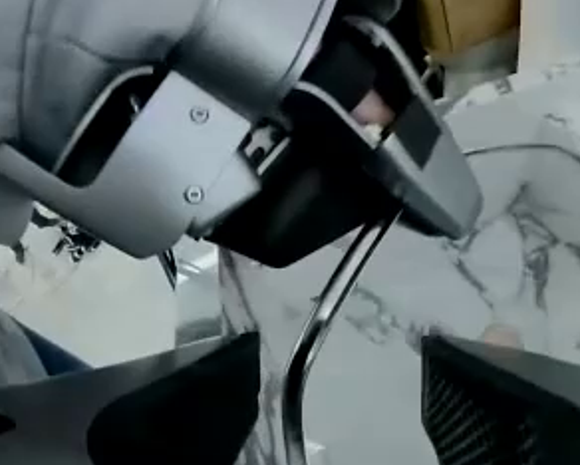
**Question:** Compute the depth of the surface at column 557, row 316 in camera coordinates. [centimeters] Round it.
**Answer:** In camera coordinates, the surface at column 557, row 316 has a depth of 22 cm.

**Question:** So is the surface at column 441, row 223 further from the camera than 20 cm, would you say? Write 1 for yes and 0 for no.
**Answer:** 0

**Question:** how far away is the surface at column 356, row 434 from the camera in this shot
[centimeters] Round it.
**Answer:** The surface at column 356, row 434 sits 23 cm from the camera.

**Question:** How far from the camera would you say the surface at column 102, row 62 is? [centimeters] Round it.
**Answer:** In this image, the depth of the surface at column 102, row 62 is roughly 8 cm.

